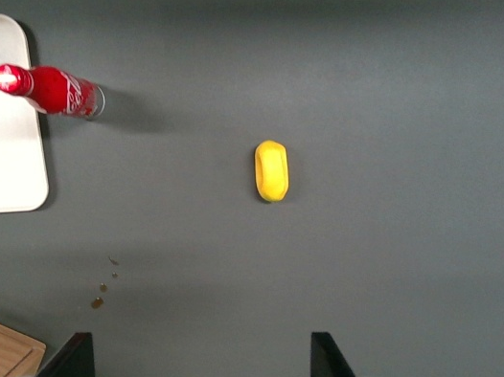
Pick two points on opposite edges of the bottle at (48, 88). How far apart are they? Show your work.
Real span ≈ 4.9 cm
Endpoints: (41, 112), (55, 68)
Span in the image = √((55 − 41)² + (112 − 68)²) = 46 px
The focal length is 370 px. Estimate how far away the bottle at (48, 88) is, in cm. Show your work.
Distance = focal length × real span / span in the image = 370 × 4.9 / 46 = 39.4 cm
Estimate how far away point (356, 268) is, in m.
0.553
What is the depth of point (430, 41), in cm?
49.6
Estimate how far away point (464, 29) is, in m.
0.492
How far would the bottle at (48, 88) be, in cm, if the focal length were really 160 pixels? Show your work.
Distance = focal length × real span / span in the image = 160 × 4.9 / 46 = 17.0 cm
